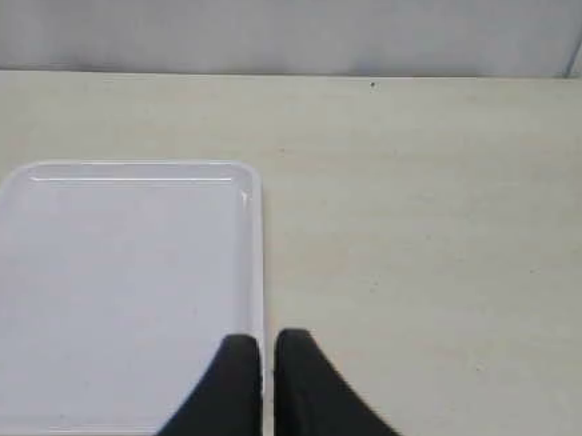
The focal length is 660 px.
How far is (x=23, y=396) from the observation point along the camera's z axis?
31.9 centimetres

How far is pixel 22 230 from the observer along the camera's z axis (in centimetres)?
42.8

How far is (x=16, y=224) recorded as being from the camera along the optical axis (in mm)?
433

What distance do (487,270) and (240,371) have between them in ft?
1.169

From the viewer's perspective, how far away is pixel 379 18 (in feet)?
2.078

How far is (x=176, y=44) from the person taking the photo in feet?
2.085

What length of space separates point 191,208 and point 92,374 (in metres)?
0.158

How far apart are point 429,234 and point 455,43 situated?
0.900 feet

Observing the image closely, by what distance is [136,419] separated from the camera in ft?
1.027

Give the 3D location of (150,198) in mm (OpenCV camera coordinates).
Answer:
(-102, -15, 469)

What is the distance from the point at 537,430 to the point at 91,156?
1.193ft

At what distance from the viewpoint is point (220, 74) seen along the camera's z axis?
0.657 meters

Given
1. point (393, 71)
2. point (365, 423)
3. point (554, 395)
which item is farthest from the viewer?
point (393, 71)

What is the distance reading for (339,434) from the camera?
0.080 metres

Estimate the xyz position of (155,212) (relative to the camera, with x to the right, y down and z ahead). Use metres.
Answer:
(-0.095, -0.004, 0.456)

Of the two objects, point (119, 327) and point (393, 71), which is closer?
point (119, 327)

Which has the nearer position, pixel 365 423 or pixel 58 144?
pixel 365 423

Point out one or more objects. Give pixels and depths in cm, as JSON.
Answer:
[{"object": "tray", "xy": [82, 292], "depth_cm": 38.4}]
